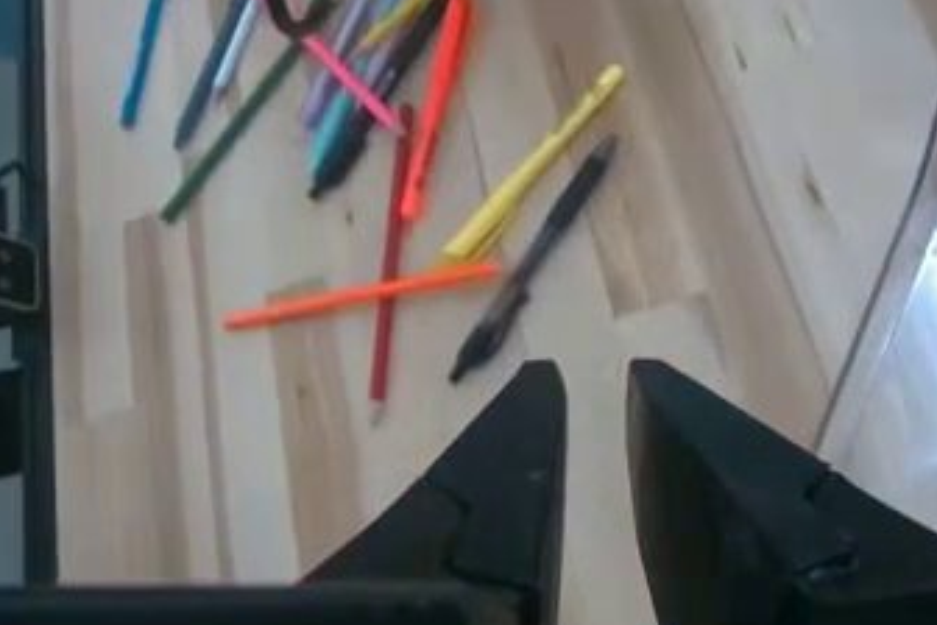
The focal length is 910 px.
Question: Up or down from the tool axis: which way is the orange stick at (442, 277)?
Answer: down

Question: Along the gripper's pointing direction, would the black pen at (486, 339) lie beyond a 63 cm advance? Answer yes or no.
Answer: no

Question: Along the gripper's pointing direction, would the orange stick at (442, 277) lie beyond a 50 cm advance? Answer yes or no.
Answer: no

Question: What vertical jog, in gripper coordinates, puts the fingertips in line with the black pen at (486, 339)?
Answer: down: 14.0 cm

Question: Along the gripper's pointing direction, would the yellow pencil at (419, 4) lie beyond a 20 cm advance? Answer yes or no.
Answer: yes

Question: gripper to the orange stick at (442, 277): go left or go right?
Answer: left

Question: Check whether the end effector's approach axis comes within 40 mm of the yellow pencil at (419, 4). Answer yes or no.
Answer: no

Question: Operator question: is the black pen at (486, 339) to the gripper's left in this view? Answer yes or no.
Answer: yes

